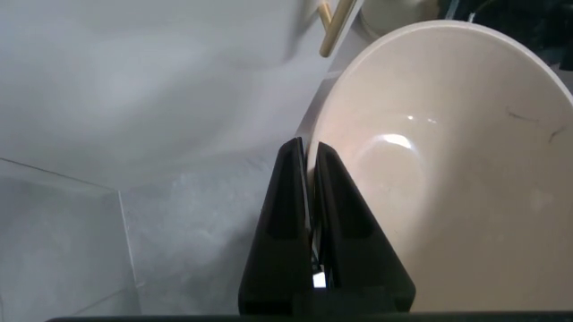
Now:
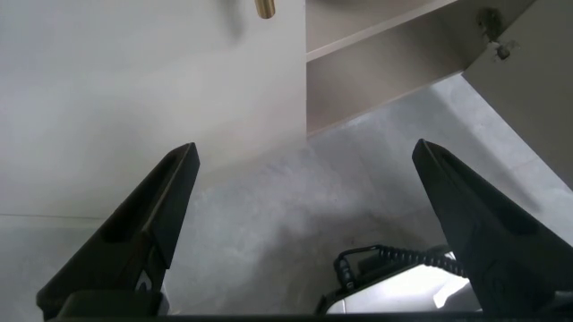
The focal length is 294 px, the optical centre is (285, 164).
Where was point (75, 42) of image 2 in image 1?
[189, 45]
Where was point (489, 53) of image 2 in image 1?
hidden
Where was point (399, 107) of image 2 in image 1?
hidden
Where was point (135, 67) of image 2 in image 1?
[212, 67]
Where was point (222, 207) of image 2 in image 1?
[199, 191]
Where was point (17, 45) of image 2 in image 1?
[153, 41]
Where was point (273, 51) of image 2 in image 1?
[304, 72]
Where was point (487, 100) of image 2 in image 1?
hidden
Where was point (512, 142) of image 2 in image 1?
hidden
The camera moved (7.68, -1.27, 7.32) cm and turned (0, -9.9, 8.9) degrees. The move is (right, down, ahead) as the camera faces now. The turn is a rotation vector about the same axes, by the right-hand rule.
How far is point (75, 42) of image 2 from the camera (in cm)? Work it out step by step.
Same point in image 1: (189, 45)
Lens distortion: small
With the camera's turn undone = (189, 45) rotated by (0, 9.9, -8.9) degrees = (226, 62)
Disparity in x = 226 - 75 = 151 px
Pixels from centre = 226 - 285 = -59 px
Depth = (focal length * move right - pixels from centre * move ahead) / disparity = (294 * 7.68 - (-59) * 7.32) / 151 = (2257.92 - (-431.88)) / 151 = 2689.8 / 151 = 17.8 cm
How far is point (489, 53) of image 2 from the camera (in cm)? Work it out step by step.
Same point in image 1: hidden, so can't triangulate
Depth by eye ≈ 57.1 cm
